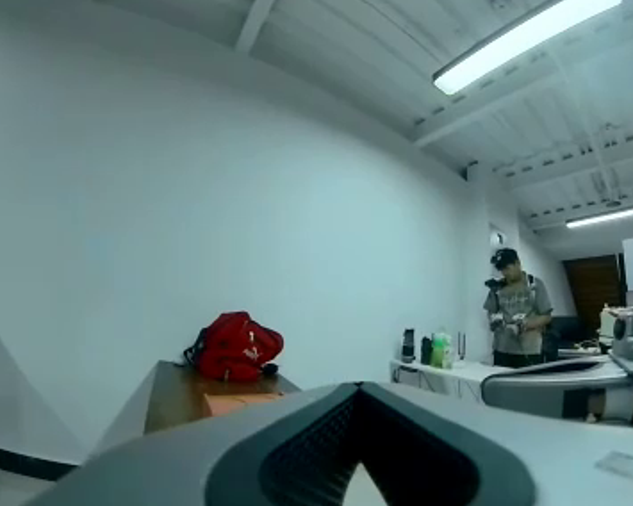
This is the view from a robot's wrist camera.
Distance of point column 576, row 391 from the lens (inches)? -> Somewhere near 4.5 inches.
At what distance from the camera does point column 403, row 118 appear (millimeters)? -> Depth: 2221 millimeters.
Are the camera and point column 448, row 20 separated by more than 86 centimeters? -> yes
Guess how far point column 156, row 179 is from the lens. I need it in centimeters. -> The depth is 126.1 centimeters.
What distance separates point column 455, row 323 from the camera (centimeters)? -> It's roughly 226.6 centimeters from the lens.
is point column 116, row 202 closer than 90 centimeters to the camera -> no
